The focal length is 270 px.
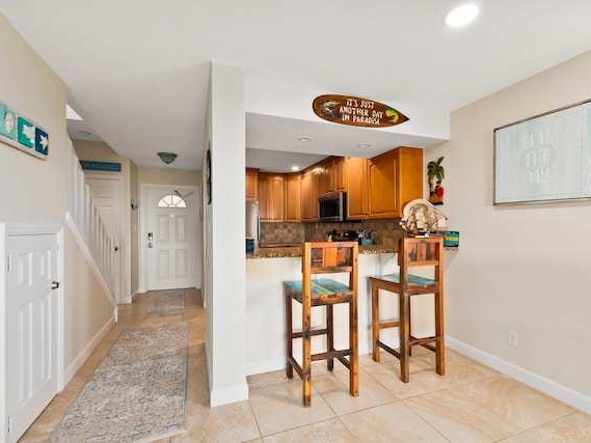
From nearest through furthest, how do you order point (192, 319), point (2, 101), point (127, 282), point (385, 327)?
point (2, 101) < point (385, 327) < point (192, 319) < point (127, 282)

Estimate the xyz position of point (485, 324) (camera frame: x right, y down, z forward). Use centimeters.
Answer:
(170, 92, 247)

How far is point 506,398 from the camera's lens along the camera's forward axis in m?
1.96

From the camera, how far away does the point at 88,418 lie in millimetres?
1756

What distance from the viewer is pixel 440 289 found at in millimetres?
2271

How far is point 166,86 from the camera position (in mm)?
2209

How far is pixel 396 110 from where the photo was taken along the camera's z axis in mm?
2584

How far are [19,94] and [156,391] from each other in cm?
215

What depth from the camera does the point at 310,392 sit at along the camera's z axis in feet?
6.12

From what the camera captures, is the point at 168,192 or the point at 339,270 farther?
the point at 168,192

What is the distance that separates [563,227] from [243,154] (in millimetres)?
2318

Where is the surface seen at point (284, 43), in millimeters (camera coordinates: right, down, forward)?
(-71, -1108, 1706)

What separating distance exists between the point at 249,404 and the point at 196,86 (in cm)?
243

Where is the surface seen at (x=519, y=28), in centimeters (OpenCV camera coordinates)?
(130, -112, 160)

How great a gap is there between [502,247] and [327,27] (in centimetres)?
219

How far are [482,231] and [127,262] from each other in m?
4.77

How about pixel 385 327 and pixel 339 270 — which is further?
pixel 385 327

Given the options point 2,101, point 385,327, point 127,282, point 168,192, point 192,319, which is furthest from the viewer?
point 168,192

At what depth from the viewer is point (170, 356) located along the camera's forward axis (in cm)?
260

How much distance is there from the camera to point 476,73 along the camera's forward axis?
208cm

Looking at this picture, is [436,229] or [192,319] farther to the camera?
[192,319]

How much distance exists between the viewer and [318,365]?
8.13 feet

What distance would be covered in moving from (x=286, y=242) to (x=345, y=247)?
3.94 metres
